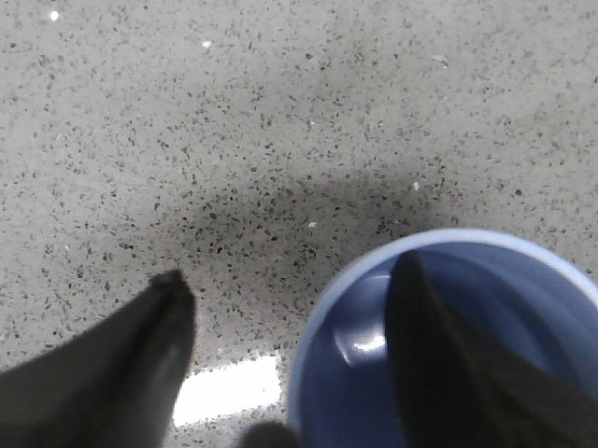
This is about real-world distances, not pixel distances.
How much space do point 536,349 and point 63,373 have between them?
0.146 metres

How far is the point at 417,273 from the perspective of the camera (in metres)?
0.109

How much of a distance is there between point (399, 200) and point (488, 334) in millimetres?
127

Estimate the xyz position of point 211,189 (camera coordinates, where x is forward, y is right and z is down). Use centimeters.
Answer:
(21.4, -4.1, -0.6)

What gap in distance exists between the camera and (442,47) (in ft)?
0.718

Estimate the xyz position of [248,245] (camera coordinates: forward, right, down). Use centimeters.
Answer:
(21.0, -2.4, 2.0)

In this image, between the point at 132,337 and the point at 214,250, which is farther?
the point at 214,250

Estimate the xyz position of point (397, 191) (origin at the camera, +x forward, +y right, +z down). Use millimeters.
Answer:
(211, 45, -5)

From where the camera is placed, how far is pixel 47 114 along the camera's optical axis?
0.220 metres

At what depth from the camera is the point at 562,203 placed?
8.23 inches

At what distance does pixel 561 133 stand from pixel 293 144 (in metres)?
0.123

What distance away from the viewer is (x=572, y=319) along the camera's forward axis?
145mm

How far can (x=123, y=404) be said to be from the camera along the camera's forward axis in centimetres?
7.9

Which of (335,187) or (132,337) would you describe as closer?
(132,337)

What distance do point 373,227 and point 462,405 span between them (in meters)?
0.132

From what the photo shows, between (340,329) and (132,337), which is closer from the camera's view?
(132,337)

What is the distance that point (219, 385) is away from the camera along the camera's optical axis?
0.668 feet

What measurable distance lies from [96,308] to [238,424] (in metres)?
0.082

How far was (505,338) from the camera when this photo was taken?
0.548ft

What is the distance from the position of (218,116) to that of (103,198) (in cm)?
6.6

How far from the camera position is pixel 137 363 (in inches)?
3.31
